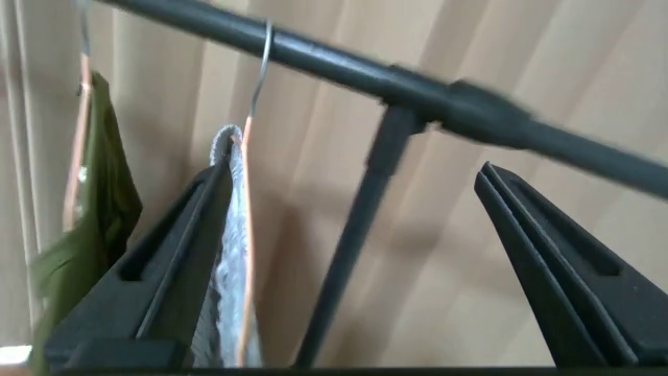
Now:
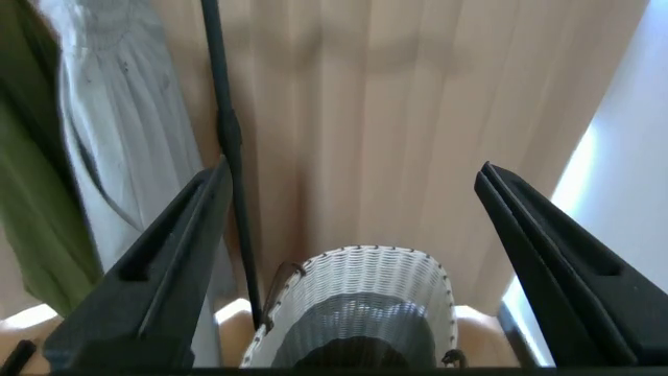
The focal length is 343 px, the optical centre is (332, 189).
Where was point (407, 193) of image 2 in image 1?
out of view
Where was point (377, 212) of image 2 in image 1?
out of view
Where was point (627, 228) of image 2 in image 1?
out of view
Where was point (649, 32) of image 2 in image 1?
out of view
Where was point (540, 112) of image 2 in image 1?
out of view
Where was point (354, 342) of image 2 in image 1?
out of view
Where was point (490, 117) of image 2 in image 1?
out of view
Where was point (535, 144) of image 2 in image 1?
out of view
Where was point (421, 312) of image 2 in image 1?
out of view
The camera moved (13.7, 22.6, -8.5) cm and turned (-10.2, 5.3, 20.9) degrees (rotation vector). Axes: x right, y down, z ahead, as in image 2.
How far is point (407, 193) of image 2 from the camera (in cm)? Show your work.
In image 1: out of view, so can't triangulate
Depth by eye ≈ 85.8 cm
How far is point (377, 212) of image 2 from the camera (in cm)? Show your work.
In image 1: out of view, so can't triangulate
Depth by eye ≈ 87.9 cm
